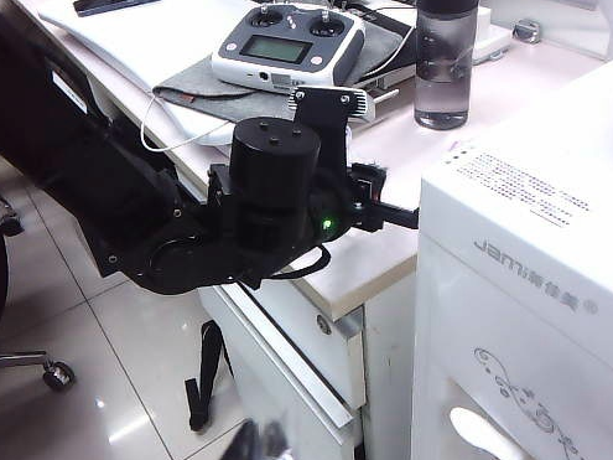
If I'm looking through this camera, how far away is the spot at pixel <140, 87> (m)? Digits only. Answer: 0.850
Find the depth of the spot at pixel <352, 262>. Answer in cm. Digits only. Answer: 55.8
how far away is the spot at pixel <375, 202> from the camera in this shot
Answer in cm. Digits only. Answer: 47.2
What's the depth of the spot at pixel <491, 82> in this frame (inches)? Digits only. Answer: 32.3
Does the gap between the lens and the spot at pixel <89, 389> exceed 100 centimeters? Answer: yes
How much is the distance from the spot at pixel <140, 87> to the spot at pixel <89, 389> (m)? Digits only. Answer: 0.887
